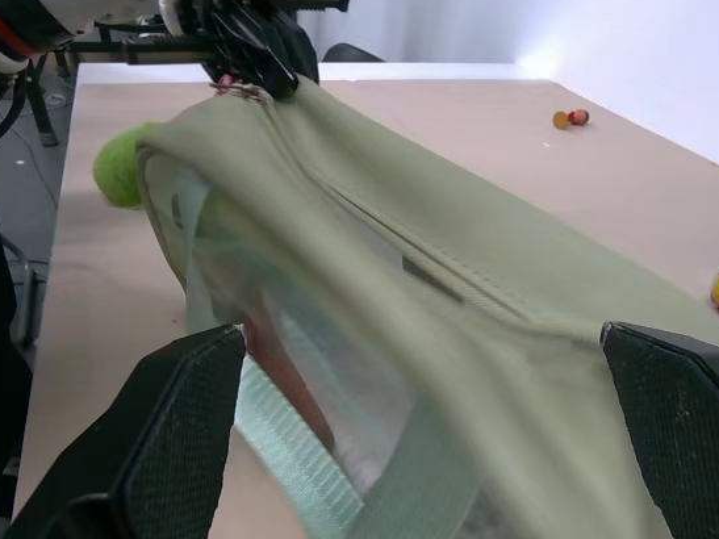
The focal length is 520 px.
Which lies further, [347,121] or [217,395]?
[347,121]

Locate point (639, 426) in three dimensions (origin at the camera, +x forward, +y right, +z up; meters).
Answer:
(0.085, 0.048, -0.027)

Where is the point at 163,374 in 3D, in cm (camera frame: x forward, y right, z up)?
(7.4, -2.8, -1.5)

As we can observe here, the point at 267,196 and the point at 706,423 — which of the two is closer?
the point at 706,423

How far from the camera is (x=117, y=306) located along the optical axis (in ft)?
1.129

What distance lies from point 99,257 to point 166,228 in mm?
194

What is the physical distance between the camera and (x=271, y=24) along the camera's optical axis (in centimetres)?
26.4

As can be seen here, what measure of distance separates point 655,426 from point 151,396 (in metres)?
0.077

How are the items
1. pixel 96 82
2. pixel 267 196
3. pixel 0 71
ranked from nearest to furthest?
1. pixel 267 196
2. pixel 0 71
3. pixel 96 82

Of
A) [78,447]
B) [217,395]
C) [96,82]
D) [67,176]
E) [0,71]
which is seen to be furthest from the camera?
[96,82]

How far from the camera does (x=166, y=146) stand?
0.640 ft

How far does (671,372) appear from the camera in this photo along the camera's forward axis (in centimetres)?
7.8

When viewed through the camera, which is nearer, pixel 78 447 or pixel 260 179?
pixel 78 447

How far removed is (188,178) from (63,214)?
0.284m

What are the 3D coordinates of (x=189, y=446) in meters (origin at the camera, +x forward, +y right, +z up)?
(0.072, -0.024, -0.025)

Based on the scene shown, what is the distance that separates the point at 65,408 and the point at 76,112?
0.443 m

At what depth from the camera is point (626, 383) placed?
0.091 metres

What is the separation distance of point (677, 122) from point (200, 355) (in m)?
0.813

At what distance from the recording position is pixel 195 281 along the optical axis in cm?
19.9

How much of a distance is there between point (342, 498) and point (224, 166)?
129 mm

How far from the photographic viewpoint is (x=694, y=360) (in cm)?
7.4

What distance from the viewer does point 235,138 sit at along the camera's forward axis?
18.9 cm

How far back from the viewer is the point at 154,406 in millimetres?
67
